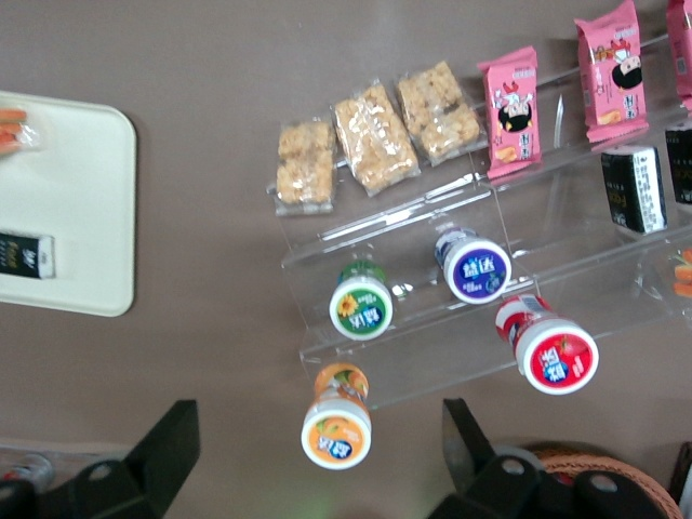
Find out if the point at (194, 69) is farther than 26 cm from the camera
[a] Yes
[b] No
a
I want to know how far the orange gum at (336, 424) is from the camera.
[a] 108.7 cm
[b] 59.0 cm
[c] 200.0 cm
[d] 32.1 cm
d
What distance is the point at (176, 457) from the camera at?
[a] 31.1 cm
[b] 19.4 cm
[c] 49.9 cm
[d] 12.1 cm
d
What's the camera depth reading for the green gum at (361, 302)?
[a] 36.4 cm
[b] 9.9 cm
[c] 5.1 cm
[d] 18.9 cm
a
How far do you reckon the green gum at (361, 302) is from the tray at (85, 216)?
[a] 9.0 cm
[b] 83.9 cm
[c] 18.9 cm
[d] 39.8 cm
d
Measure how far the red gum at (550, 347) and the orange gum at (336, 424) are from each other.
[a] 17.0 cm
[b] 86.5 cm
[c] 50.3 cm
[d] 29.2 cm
a
